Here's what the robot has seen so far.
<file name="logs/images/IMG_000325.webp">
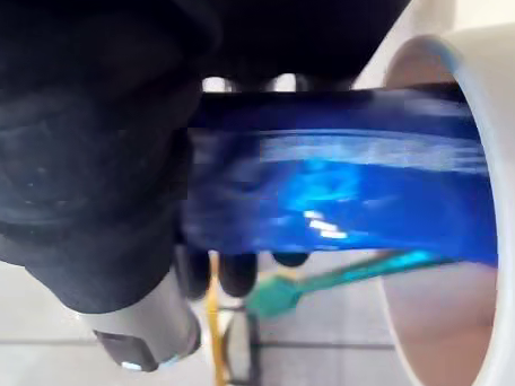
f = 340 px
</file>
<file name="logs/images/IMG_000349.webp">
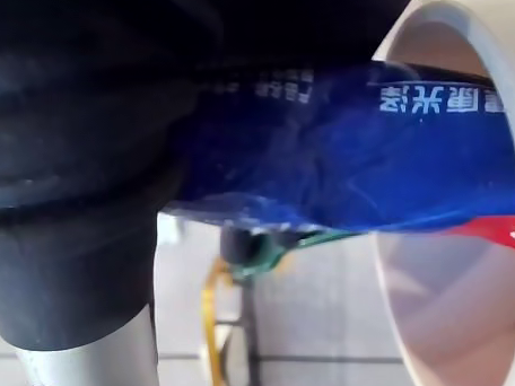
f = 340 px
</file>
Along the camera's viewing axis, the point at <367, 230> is 9.3cm out.
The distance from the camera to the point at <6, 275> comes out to 5.8cm.
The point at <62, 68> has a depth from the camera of 4.3cm.
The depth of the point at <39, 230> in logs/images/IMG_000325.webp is 5.8cm.
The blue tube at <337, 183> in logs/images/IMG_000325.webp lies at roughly 9.4cm from the camera.
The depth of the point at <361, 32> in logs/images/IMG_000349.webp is 8.4cm.
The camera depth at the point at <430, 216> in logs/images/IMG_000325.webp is 11.3cm.
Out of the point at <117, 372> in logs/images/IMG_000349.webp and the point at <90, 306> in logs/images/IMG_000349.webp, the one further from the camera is the point at <117, 372> in logs/images/IMG_000349.webp.
